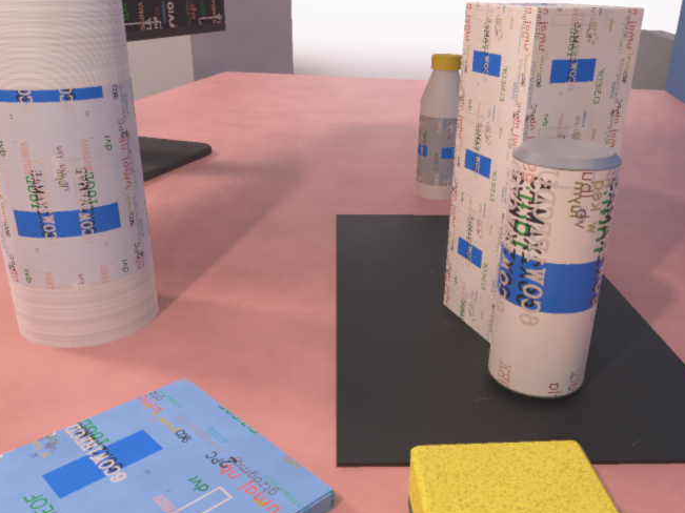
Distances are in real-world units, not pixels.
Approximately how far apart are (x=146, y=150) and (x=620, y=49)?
63.1 centimetres

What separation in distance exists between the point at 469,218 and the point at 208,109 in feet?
2.793

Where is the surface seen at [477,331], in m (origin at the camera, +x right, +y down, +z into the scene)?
(0.087, 0.049, 0.429)

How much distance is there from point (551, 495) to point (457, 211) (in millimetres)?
219

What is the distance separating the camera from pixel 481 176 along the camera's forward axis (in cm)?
40.2

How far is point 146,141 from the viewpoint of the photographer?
2.956ft

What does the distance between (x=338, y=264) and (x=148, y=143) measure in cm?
46.1

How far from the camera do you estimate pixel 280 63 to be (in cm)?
229.7

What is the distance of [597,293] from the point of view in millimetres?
343

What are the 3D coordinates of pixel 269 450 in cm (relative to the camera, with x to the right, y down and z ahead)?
(-3.4, 9.0, 30.9)

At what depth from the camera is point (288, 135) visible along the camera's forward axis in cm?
99.4

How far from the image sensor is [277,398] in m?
0.365

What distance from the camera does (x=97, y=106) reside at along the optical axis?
1.234ft

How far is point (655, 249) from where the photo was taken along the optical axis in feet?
1.890

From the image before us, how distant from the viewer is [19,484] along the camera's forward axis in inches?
11.36

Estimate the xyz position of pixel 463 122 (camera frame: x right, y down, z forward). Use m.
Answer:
(0.075, -0.083, 0.413)
